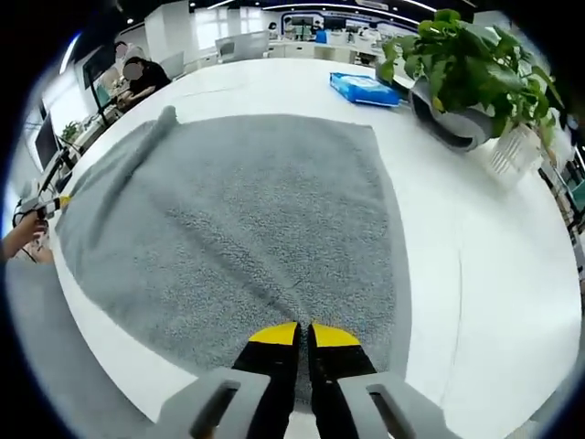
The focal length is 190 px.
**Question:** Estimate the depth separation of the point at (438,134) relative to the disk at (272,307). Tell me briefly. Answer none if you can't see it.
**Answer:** none

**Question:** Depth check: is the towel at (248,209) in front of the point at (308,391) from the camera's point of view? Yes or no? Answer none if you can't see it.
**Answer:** No.

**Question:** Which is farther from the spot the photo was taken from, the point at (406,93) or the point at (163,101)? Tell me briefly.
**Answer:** The point at (163,101) lies farther out.

